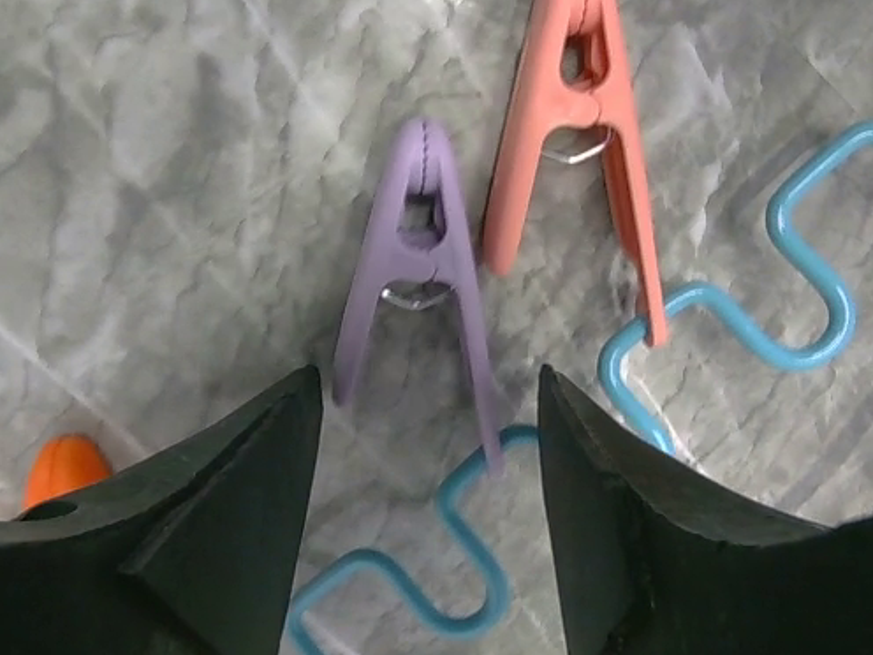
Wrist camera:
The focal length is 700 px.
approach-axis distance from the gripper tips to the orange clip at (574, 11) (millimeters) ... 32
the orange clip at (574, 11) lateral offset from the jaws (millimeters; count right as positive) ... 26
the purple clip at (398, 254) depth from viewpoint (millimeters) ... 128
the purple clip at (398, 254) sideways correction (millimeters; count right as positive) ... -4
